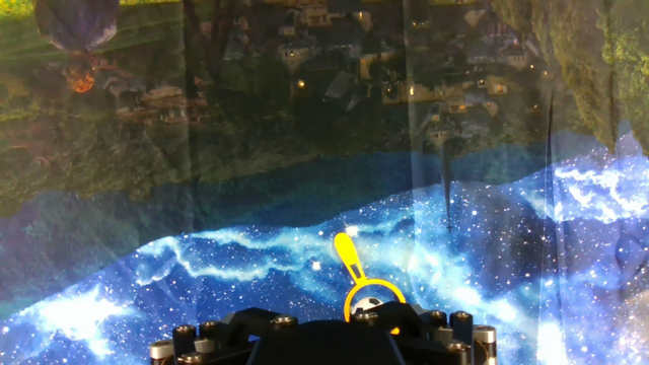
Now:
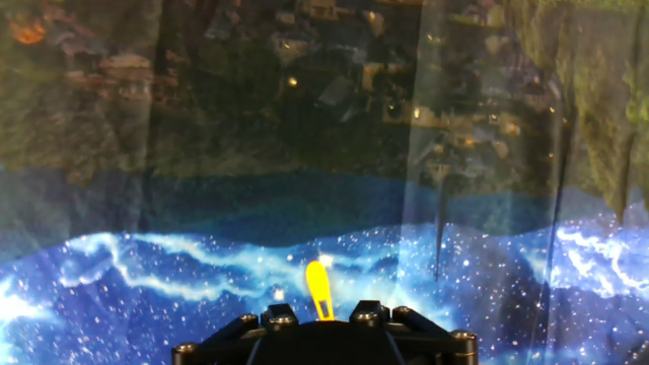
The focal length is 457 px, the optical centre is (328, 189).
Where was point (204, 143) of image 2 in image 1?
[235, 149]
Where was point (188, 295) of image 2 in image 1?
[241, 277]
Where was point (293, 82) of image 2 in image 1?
[302, 84]
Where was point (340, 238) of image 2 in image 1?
[361, 210]
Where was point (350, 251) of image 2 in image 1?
[371, 219]
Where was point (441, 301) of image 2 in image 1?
[456, 249]
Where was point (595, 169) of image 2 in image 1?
[582, 111]
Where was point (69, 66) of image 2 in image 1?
[117, 104]
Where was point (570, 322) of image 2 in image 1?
[578, 250]
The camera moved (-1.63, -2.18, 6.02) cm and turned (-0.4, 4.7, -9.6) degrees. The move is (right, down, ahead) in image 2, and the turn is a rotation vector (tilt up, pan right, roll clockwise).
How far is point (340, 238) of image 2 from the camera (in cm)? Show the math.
Same point in image 1: (361, 210)
Lens distortion: small
Without the rotation = (361, 210) rotated by (0.4, -4.7, 9.6) degrees = (320, 209)
Disparity in y = 209 - 238 = -29 px
Pixels from centre = 209 - 189 = 20 px
Depth = (focal length · move down - pixels from centre · move ahead) / disparity = (457 · (-2.18) - 20 · 6.02) / (-29) = (-996.26 - 120.4) / (-29) = -1116.66 / (-29) = 38.5 cm
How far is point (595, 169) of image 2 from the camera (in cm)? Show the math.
Same point in image 1: (582, 111)
Lens distortion: small
Without the rotation = (582, 111) rotated by (0.4, -4.7, 9.6) degrees = (544, 150)
Disparity in x = 544 - 595 = -51 px
Pixels from centre = 544 - 328 = 216 px
Depth = (focal length · move right - pixels from centre · move ahead) / disparity = (457 · (-1.63) - 216 · 6.02) / (-51) = (-744.91 - 1300.32) / (-51) = -2045.23 / (-51) = 40.1 cm
